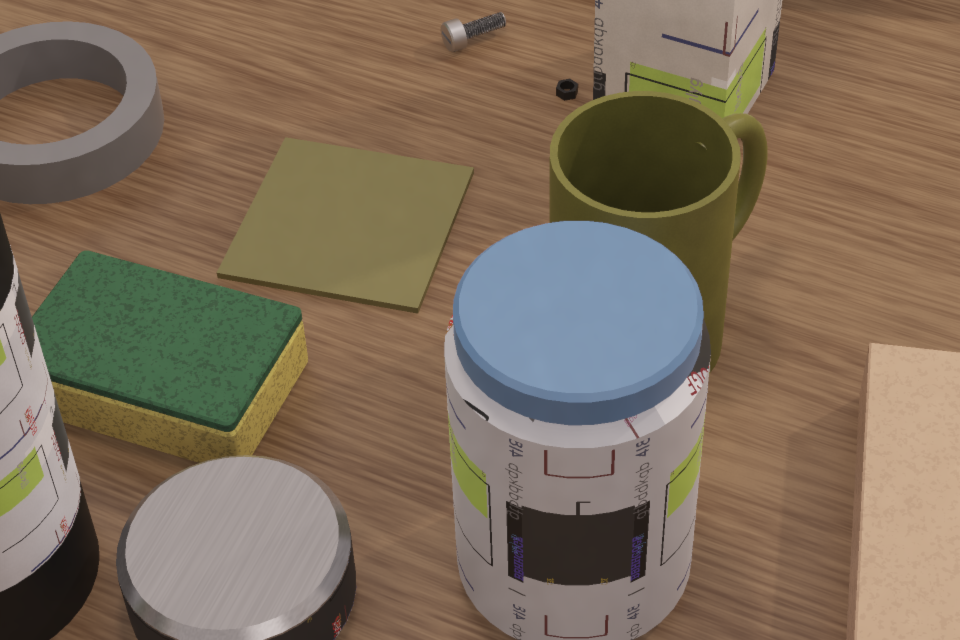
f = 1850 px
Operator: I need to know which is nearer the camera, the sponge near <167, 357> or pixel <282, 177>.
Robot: sponge near <167, 357>
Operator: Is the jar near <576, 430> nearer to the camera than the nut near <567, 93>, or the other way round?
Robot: jar
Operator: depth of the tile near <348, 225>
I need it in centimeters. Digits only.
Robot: 82.4
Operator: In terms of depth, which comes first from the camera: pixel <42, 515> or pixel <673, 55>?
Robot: pixel <42, 515>
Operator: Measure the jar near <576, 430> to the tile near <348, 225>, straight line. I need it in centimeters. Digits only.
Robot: 27.0
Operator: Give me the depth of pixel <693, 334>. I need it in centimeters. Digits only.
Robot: 58.6
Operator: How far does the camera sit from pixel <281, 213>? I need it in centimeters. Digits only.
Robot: 83.0
